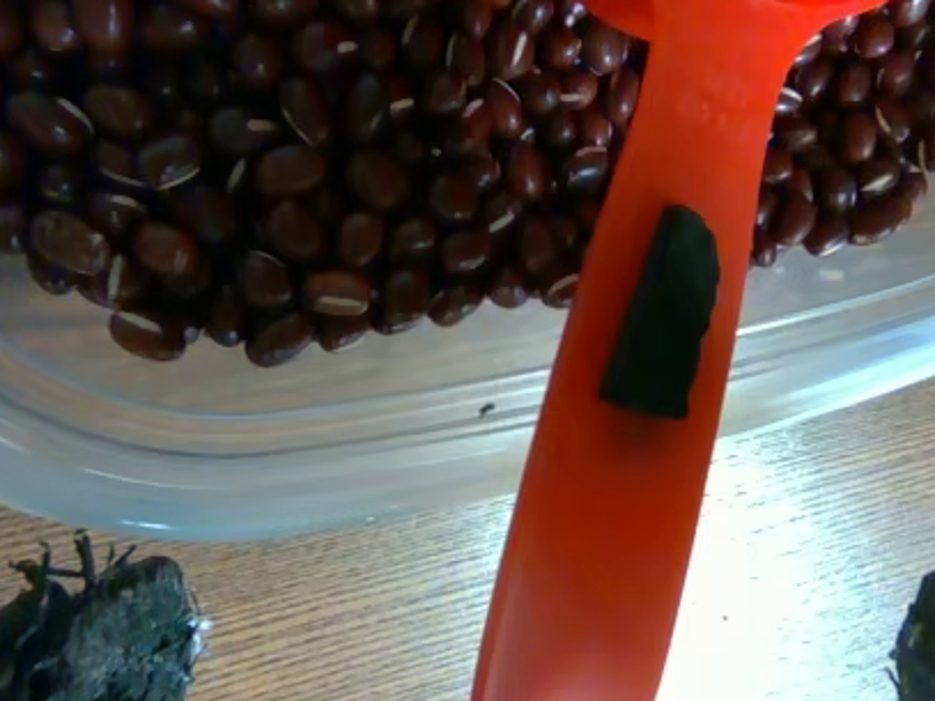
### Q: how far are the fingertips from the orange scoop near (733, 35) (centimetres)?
The orange scoop near (733, 35) is 6.9 cm away.

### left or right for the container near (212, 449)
That's left.

